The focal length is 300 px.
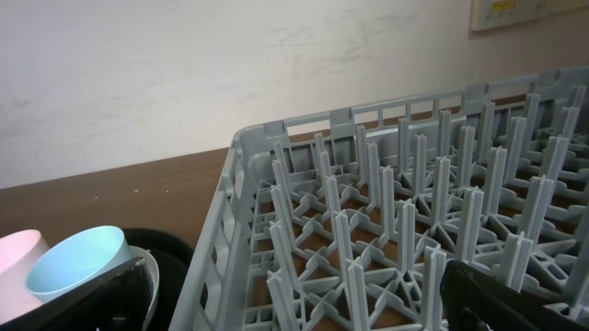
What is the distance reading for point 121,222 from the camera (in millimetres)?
463

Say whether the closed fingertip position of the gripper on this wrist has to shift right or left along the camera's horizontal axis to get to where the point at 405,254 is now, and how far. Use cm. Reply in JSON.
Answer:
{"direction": "right", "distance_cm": 9.9}

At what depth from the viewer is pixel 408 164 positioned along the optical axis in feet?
1.32

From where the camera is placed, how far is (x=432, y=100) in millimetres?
413

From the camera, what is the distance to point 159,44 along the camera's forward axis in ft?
1.79

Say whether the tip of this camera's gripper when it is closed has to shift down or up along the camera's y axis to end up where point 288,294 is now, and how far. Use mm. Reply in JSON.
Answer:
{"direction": "down", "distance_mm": 60}

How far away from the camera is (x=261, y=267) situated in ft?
1.01

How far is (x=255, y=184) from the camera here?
1.422 feet

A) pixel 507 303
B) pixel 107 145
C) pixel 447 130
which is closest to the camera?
pixel 507 303

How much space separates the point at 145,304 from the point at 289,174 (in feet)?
1.21

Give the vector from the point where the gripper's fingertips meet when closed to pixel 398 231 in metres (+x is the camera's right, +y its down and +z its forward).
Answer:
(0.091, 0.022, 0.158)

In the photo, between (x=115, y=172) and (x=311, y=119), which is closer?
(x=311, y=119)

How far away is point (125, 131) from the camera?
24.45 inches

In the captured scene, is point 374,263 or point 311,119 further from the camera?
point 311,119

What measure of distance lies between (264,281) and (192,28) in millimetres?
458

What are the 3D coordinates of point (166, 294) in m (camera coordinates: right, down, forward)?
(-0.134, 0.138, 0.315)

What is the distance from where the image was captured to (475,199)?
0.24 metres

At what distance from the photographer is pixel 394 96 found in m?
0.60

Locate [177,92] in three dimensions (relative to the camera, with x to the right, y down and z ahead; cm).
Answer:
(-22.6, -14.3, 58.6)

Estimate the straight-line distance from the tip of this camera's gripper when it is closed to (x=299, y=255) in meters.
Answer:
0.23

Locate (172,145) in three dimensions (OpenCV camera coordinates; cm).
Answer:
(-25.6, -4.1, 63.9)

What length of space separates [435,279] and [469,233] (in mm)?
73

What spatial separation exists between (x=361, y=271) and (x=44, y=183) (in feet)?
2.47

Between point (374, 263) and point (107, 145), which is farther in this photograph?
point (107, 145)

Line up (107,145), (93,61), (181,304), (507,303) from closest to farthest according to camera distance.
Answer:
(507,303), (181,304), (93,61), (107,145)

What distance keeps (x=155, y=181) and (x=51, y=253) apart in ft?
1.00

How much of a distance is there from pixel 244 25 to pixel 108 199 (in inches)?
15.73
